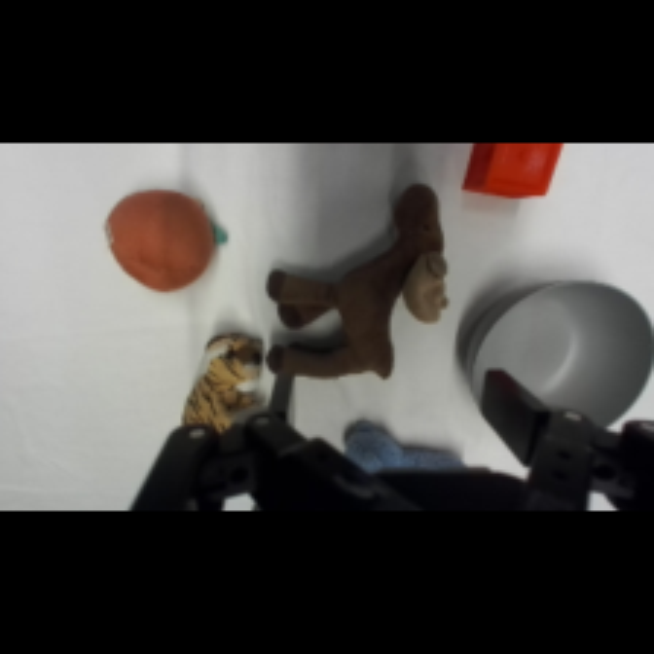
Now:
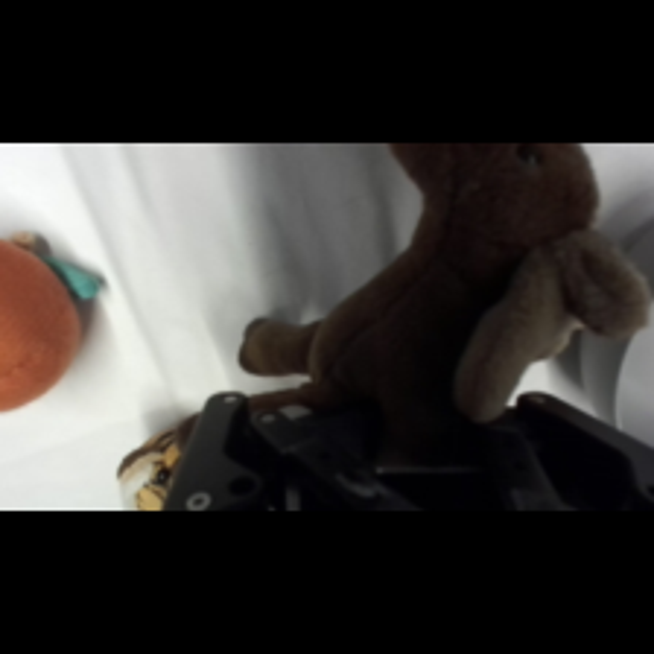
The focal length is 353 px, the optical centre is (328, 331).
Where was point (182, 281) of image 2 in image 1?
[271, 251]
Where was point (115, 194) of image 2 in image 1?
[253, 195]
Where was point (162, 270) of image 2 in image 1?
[262, 241]
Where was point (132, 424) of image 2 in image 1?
[207, 326]
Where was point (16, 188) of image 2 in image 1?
[200, 175]
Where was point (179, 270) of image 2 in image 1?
[272, 244]
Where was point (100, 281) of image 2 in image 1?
[225, 237]
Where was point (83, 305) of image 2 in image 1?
[209, 247]
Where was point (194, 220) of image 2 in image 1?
[290, 221]
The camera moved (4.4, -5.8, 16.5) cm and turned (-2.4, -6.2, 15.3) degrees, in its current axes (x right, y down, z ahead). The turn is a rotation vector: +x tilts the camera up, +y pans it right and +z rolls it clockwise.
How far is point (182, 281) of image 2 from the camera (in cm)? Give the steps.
In image 1: (271, 251)
Lens distortion: small
With the camera's turn undone = (271, 251) rotated by (2.4, 6.2, -15.3) degrees = (288, 250)
Shift in x = 288 - 182 = 106 px
Pixels from centre = 288 - 328 = -40 px
Depth = (focal length * move right - pixels from centre * move ahead) / shift = (353 * 4.4 - (-40) * 16.5) / 106 = (1553.2 - (-660)) / 106 = 2213.2 / 106 = 20.9 cm
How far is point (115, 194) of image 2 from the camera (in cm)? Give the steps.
In image 1: (253, 195)
Lens distortion: small
With the camera's turn undone = (253, 195) rotated by (2.4, 6.2, -15.3) degrees = (256, 201)
Shift in x = 256 - 115 = 141 px
Pixels from centre = 256 - 328 = -72 px
Depth = (focal length * move right - pixels from centre * move ahead) / shift = (353 * 4.4 - (-72) * 16.5) / 141 = (1553.2 - (-1188)) / 141 = 2741.2 / 141 = 19.4 cm
